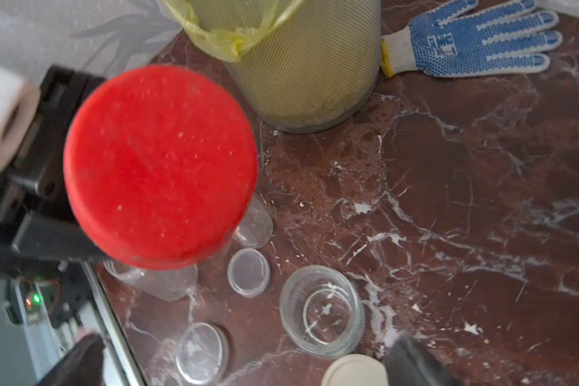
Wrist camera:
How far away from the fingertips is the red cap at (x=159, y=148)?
6.0 centimetres.
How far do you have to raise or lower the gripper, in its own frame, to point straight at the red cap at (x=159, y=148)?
3.8 centimetres up.
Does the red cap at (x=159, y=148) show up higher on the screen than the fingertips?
Yes.
